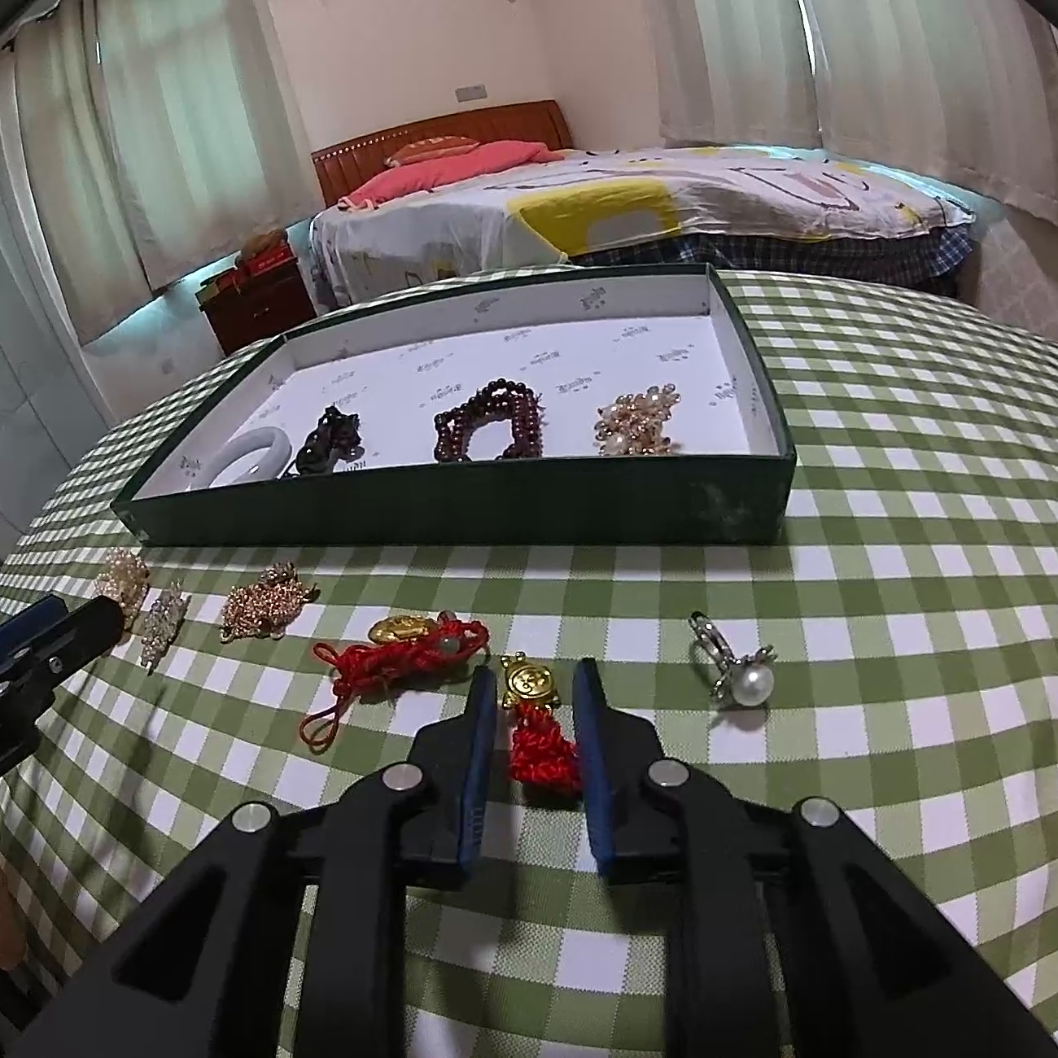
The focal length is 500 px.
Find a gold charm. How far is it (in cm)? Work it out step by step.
Location: (400, 626)
Edges: (368, 632), (436, 623)
Apparent size = sqrt((436 - 368)^2 + (632 - 623)^2) = 69 px
Physical size: about 2.1 cm
Distance from the camera = focal length * physical size / apparent size = 500 * 2.1 / 69 = 15.2 cm
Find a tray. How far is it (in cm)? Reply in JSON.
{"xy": [586, 336], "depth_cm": 27.8}
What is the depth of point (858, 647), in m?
0.116
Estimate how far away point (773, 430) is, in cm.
14.2
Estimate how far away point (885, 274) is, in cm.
72.2
